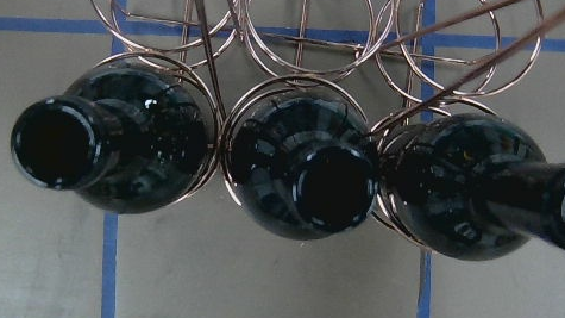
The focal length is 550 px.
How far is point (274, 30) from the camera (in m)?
0.419
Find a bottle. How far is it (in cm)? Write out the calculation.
Pixel: (472, 186)
Edges: (508, 123), (508, 251)
Size in pixels = 251 − 123 = 128 px
Real size ≈ 6.0 cm
Depth = focal length × real size / size in pixels = 550 × 6.0 / 128 = 25.8 cm
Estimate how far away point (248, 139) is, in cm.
26.3
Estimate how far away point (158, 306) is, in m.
0.412
